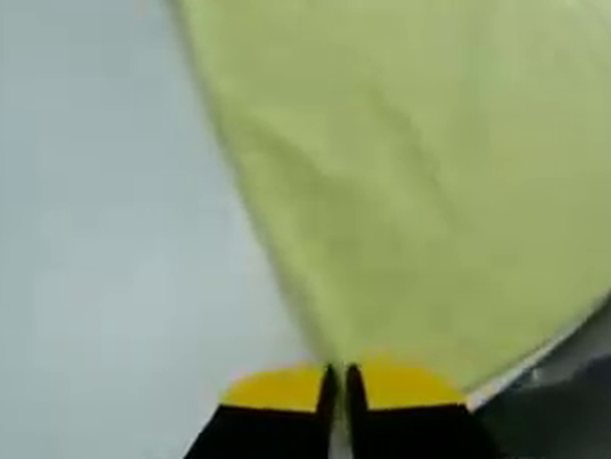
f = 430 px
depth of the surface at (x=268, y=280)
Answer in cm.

16.4 cm.

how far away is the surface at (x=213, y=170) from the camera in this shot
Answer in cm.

18.3 cm.

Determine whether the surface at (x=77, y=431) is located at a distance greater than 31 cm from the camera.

No.

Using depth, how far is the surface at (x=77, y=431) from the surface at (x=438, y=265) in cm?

15.6 cm.

